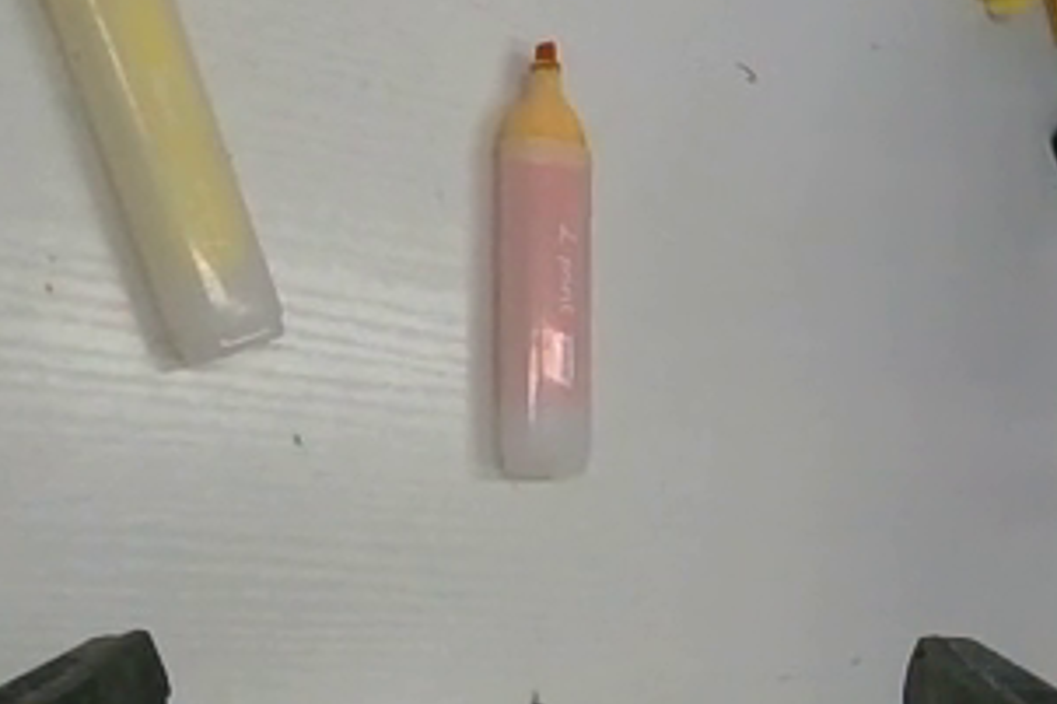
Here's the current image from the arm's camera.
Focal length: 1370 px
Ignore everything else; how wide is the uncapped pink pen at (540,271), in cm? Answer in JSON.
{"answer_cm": 2.3}
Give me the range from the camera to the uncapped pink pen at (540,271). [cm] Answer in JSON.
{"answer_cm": 31.9}
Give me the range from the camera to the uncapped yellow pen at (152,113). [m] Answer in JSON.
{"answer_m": 0.259}
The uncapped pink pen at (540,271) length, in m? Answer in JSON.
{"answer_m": 0.103}
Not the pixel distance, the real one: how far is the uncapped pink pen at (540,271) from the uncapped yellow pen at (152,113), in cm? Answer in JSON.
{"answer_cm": 9.6}
